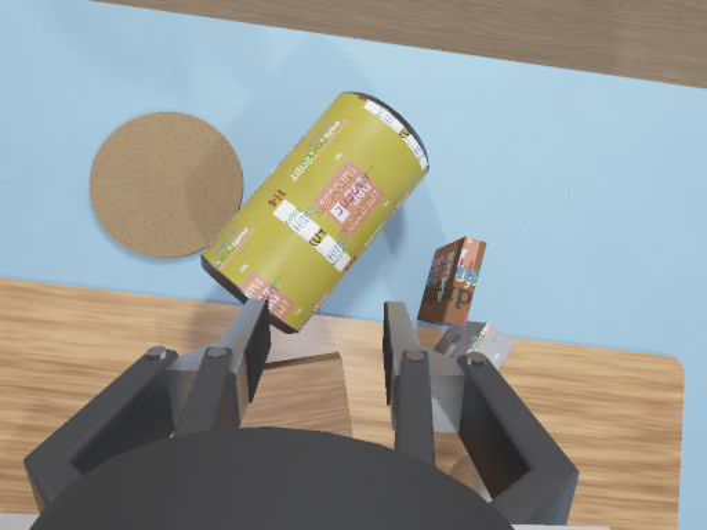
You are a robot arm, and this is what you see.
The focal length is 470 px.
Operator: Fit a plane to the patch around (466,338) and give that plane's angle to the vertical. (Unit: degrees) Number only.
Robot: 0
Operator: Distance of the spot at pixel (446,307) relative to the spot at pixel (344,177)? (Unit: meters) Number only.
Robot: 0.08
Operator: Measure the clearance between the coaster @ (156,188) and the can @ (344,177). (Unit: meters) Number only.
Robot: 0.02
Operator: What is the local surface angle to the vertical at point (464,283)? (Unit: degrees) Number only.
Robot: 90
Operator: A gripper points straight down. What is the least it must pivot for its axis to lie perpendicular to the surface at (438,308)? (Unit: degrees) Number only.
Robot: 90
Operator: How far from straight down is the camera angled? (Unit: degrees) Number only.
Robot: 7
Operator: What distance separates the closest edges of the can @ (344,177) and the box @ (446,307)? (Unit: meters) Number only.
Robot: 0.03
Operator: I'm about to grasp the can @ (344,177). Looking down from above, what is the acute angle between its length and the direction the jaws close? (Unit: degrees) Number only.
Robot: 52
